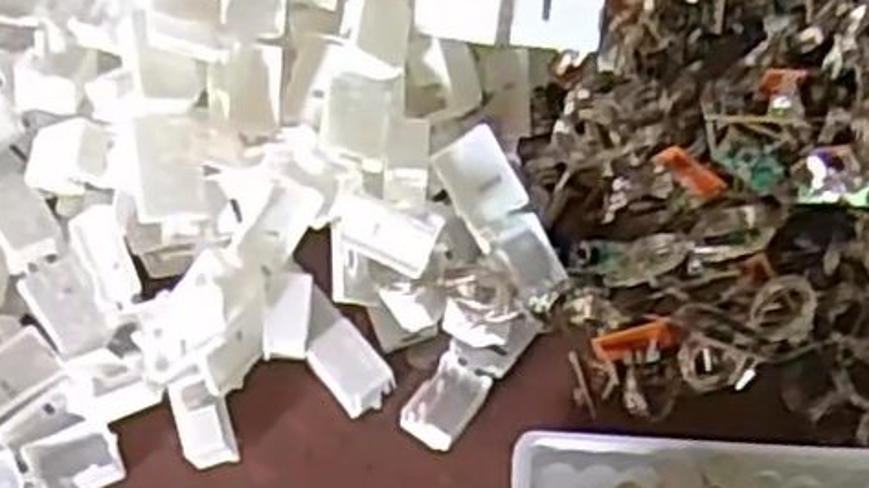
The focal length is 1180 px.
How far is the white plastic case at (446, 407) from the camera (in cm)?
36.2
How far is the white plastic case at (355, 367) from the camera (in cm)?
36.4
